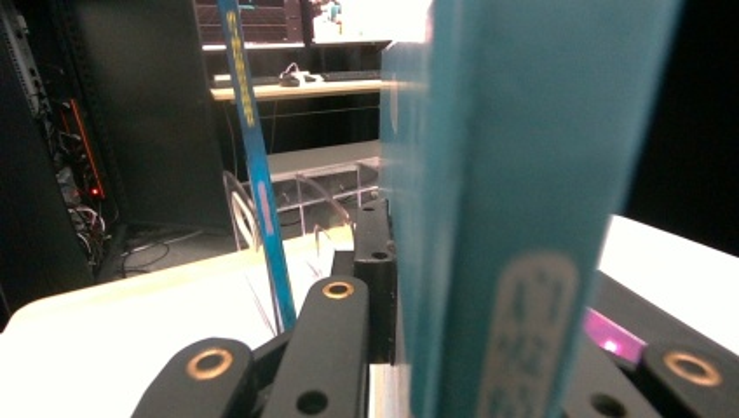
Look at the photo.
The depth of point [598, 378] is 57 millimetres.
The depth of point [605, 401] is 54 millimetres.
The distance of point [598, 378] from point [605, 401] is about 3 millimetres.
